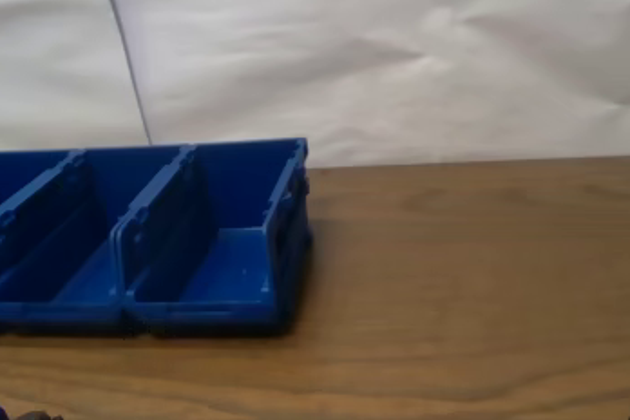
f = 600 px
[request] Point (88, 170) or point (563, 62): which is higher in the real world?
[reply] point (563, 62)
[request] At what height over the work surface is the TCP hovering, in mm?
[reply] 170
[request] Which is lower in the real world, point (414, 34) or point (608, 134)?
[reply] point (608, 134)
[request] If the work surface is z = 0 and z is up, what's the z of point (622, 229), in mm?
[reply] 0
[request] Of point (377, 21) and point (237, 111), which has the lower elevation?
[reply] point (237, 111)
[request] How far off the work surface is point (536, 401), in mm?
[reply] 0
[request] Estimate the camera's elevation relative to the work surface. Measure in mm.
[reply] 247
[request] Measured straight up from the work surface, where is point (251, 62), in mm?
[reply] 112
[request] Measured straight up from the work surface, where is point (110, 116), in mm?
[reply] 65
